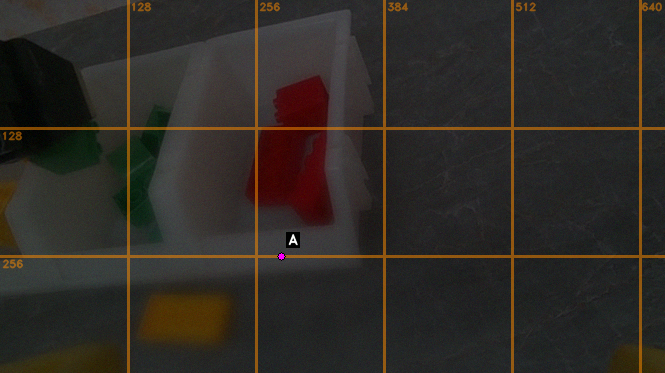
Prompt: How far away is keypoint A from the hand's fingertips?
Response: About 21.5 cm.

